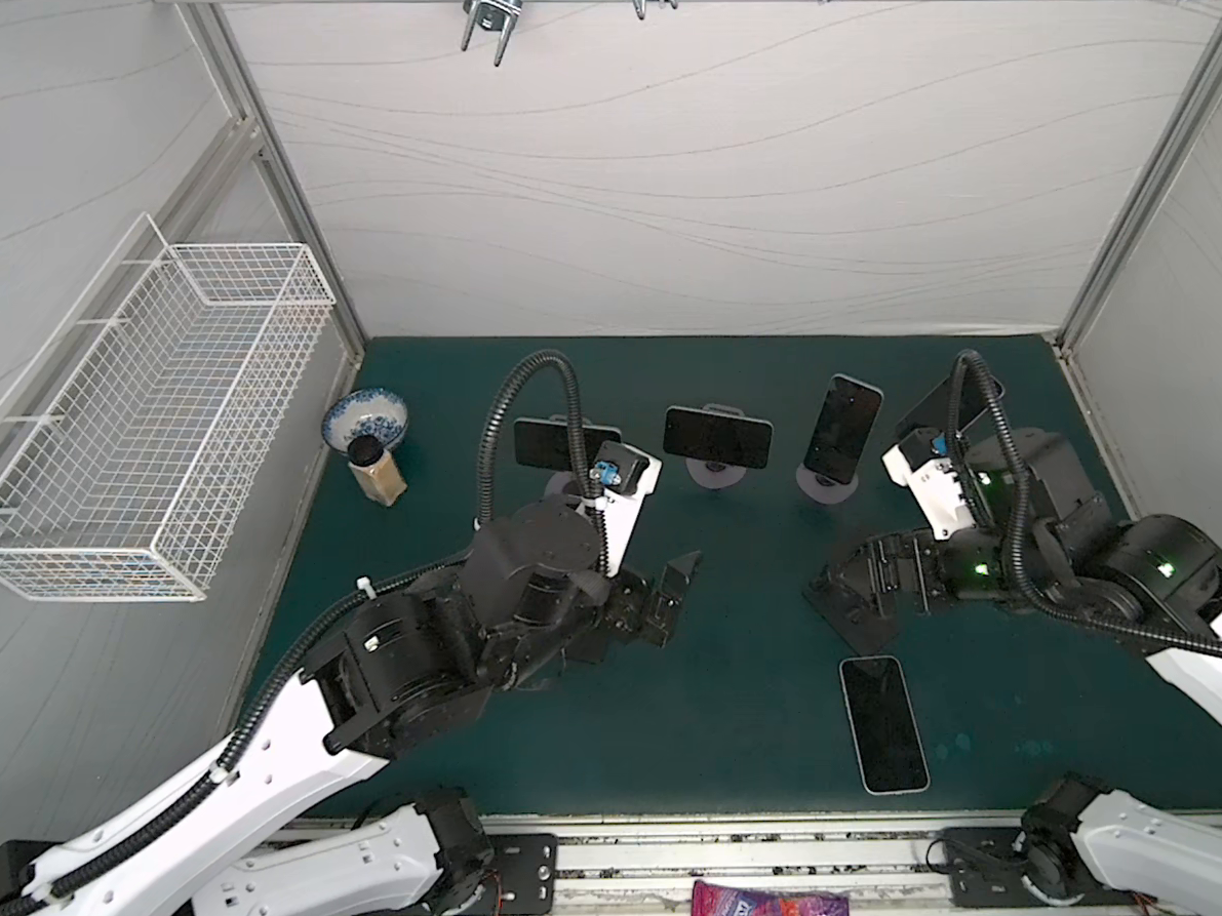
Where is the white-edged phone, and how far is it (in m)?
(892, 754), 0.824 m
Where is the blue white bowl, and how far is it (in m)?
(363, 409), 1.103 m
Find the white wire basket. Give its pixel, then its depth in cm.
(121, 452), 69.9 cm
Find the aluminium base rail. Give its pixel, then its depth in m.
(498, 868), 0.751 m
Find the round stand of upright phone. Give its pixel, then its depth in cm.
(815, 485), 106.2 cm
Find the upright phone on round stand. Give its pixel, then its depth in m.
(848, 416), 0.961 m
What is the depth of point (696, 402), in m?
1.016
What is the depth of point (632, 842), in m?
0.783
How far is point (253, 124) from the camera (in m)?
0.942
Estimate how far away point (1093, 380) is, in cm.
124.1
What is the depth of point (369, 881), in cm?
57.9
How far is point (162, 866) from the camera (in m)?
0.394
